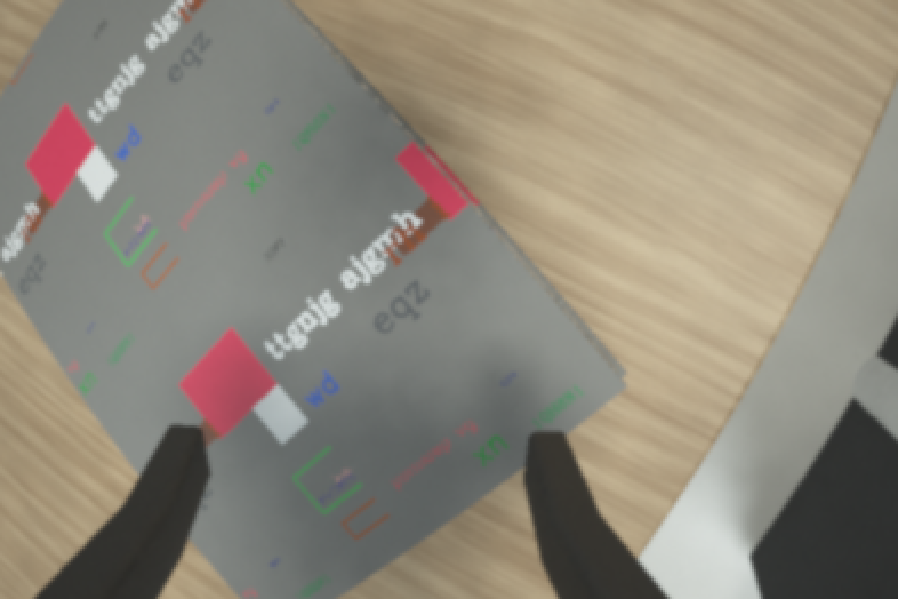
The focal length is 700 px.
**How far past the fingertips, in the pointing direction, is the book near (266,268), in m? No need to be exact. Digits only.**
0.09

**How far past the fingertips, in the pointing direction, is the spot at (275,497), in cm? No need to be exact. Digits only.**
7

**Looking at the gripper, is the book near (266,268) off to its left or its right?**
left

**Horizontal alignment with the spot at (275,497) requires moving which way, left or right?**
left

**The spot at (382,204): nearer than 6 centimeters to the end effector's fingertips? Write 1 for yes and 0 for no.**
0

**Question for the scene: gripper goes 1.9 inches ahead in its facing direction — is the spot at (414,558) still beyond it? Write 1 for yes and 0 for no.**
1

